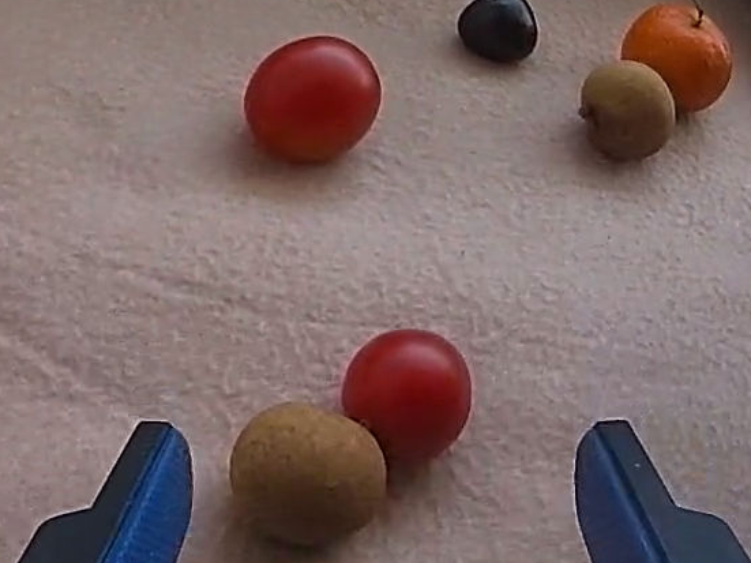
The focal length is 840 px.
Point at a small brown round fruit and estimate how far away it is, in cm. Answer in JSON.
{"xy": [305, 469], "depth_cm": 12.8}
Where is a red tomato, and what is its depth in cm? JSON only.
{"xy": [404, 383], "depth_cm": 14.7}
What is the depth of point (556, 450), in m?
0.164
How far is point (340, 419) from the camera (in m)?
0.136
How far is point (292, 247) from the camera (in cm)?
18.2
